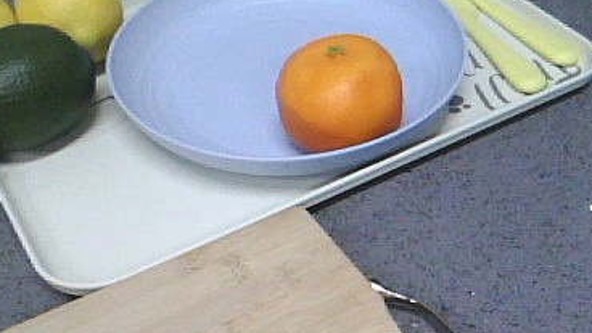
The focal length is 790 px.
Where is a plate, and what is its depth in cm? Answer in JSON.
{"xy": [195, 63], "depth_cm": 54.2}
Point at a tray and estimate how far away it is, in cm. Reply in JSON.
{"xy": [102, 208], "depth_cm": 44.5}
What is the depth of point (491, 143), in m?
0.48
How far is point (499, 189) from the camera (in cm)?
45.7
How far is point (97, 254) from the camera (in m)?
0.42
